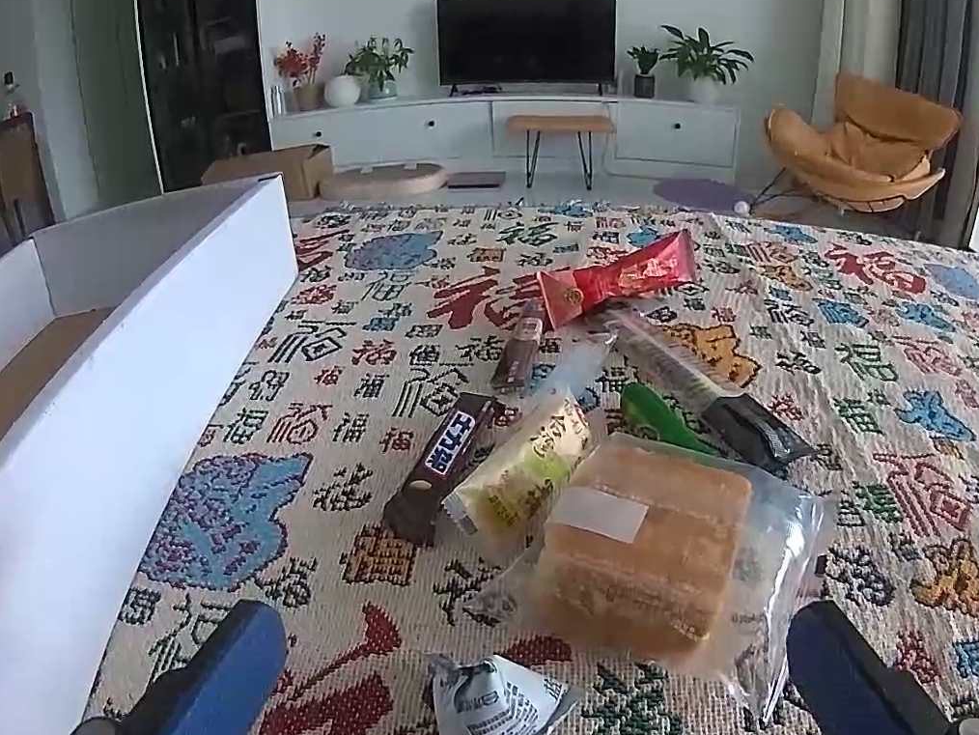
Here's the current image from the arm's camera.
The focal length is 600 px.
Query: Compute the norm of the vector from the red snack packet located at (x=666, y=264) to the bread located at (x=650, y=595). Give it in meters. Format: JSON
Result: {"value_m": 0.29}
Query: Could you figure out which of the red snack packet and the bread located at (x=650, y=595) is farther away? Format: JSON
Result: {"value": "red snack packet"}
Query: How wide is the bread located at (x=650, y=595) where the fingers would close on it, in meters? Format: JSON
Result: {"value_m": 0.07}
